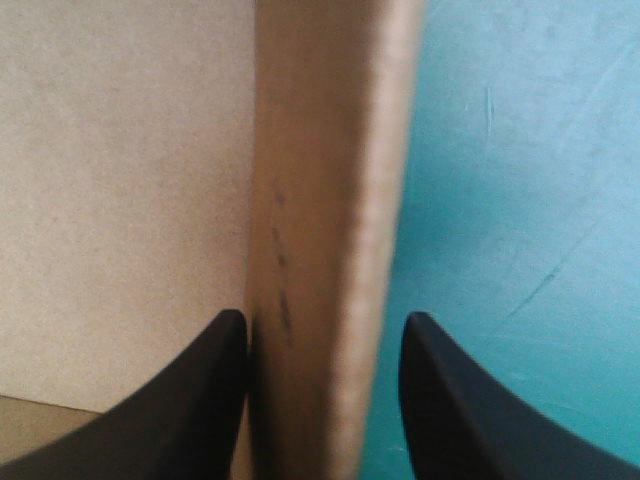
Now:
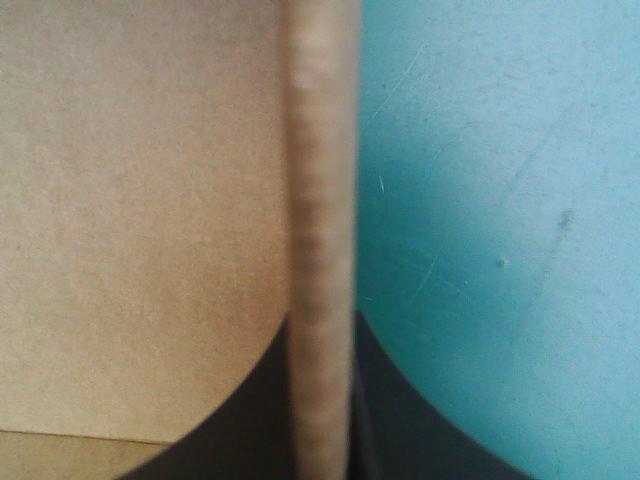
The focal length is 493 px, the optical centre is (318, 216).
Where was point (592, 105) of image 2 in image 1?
out of view
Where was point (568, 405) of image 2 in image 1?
out of view
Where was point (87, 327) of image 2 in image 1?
out of view
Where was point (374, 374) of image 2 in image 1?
on the gripper
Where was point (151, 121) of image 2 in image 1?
out of view
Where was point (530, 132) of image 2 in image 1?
out of view
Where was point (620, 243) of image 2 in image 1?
out of view
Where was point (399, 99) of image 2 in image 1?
out of view
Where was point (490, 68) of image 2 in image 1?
out of view
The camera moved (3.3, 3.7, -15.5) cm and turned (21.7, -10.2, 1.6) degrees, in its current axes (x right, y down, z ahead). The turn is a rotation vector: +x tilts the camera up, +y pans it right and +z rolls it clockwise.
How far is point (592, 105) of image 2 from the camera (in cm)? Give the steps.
Match in image 1: out of view, so can't triangulate
Estimated depth ≈ 25.4 cm
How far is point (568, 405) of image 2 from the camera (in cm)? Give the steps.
Match in image 1: out of view, so can't triangulate
Estimated depth ≈ 24.8 cm
